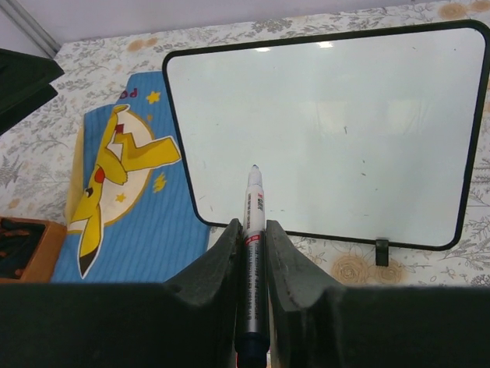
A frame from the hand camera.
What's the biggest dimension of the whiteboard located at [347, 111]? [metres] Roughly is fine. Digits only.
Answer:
0.30
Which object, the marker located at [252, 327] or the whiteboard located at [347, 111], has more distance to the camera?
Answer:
whiteboard
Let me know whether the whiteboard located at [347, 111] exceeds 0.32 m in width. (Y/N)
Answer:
N.
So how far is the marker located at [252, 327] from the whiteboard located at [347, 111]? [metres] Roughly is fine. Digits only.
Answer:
0.26
